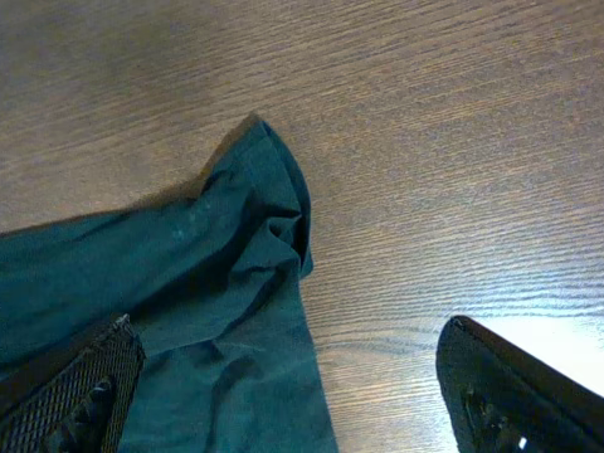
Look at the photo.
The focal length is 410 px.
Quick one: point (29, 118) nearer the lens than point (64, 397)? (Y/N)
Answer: N.
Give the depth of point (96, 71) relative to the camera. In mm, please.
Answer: 267
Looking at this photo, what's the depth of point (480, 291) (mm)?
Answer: 250
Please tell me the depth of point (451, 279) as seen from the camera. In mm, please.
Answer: 252
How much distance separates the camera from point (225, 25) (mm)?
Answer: 255
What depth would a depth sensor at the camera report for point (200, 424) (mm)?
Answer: 276
